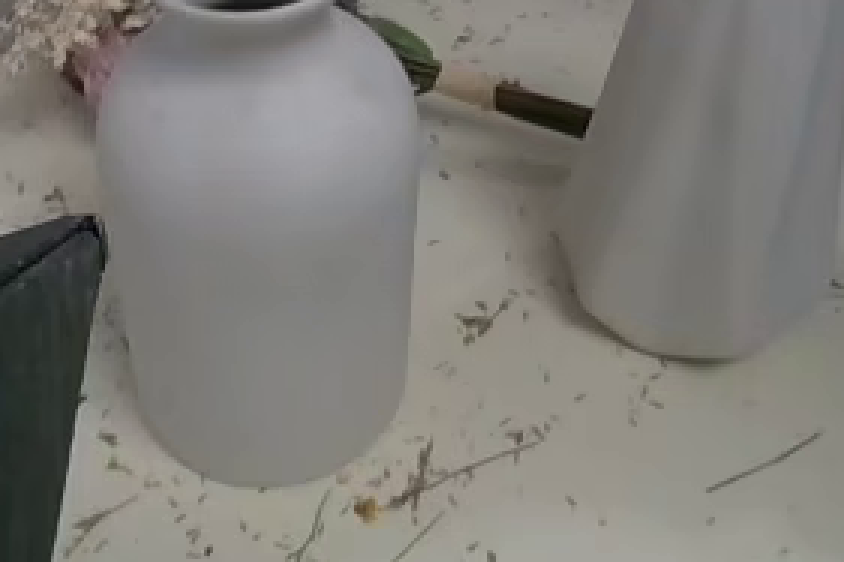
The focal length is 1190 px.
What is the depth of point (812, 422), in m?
0.316
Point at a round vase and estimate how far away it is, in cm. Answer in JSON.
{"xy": [262, 115], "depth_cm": 23.4}
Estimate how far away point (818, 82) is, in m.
0.279
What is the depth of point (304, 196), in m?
0.241
